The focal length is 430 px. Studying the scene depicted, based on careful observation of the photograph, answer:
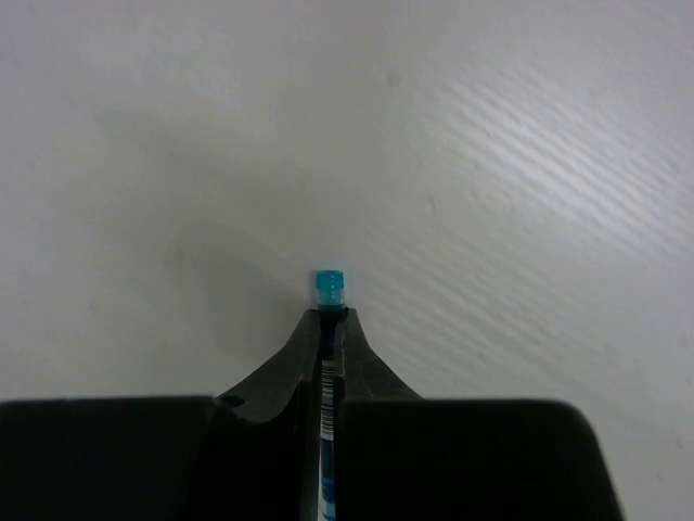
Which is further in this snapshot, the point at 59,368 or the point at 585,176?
the point at 59,368

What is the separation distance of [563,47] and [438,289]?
0.280 ft

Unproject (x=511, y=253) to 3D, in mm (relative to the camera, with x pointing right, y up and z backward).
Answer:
(55, 3, -144)

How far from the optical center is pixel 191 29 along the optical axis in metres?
0.137

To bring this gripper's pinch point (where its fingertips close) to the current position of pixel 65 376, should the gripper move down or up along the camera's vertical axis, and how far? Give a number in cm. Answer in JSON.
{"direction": "down", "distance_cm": 2.3}

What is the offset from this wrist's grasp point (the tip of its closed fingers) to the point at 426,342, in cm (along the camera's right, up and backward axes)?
(3.3, -0.8, -0.2)

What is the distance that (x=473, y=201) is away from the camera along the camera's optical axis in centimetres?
14.1

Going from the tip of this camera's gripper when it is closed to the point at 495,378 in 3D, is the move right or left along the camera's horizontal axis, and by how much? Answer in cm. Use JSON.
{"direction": "right", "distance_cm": 5.7}

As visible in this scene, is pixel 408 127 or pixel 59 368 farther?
pixel 59 368

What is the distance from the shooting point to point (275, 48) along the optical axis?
0.447 feet

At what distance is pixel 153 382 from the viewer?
0.159m

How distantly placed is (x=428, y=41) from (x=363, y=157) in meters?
0.041

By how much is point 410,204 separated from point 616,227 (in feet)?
0.225

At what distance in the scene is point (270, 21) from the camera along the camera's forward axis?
0.135m

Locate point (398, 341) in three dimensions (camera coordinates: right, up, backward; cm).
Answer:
(1.7, -2.7, -15.1)

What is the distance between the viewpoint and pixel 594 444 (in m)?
0.033

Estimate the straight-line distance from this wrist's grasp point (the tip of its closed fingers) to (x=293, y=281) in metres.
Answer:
0.019

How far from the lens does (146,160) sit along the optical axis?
14.5cm

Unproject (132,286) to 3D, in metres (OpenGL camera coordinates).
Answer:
(-0.077, -0.008, -0.153)

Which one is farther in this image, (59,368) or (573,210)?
(59,368)

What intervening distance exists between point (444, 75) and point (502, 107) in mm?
21

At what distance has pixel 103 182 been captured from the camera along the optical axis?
14.7 cm

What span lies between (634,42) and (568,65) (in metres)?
0.020

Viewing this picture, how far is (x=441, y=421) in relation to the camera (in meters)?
0.033

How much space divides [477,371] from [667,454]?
76 mm
